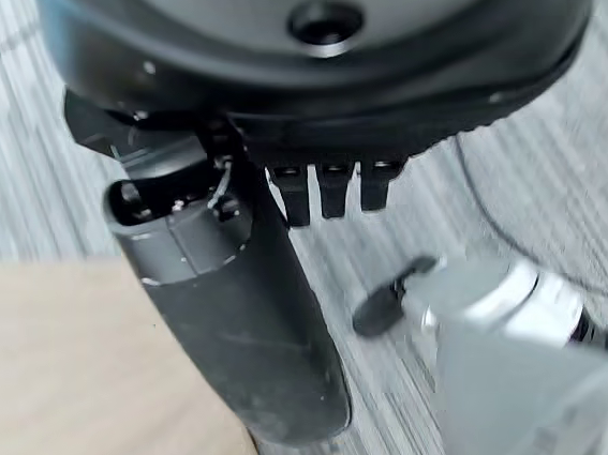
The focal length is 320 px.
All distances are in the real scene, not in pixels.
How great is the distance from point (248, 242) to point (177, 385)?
0.532 metres

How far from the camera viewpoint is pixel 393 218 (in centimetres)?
60.1

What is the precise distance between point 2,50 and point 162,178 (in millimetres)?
1154

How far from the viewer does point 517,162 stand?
56.7 centimetres

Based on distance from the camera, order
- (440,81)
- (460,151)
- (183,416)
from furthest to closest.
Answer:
(460,151), (183,416), (440,81)

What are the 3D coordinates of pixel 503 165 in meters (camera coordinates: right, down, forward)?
(0.334, -0.103, 0.571)

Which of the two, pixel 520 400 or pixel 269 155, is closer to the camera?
pixel 269 155

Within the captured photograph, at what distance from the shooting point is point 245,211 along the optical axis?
6.9cm

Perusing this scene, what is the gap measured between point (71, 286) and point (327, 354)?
44.1 cm

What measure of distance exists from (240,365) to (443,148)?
600mm

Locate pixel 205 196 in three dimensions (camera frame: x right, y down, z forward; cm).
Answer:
(-2.0, -0.6, 6.6)

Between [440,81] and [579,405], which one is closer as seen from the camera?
[440,81]

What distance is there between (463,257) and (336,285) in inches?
8.88

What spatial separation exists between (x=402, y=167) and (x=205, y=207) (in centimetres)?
7.4

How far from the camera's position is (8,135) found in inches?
31.88

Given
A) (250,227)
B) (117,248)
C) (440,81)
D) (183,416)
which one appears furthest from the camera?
(117,248)

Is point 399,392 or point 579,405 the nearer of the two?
point 579,405

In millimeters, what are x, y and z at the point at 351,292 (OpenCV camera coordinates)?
(88, 124, 608)

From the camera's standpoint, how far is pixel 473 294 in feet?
0.945

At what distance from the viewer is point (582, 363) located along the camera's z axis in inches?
6.79

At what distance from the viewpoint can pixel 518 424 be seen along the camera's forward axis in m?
0.171

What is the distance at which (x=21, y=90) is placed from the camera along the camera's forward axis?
2.647 ft

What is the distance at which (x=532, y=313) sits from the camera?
26.0 centimetres
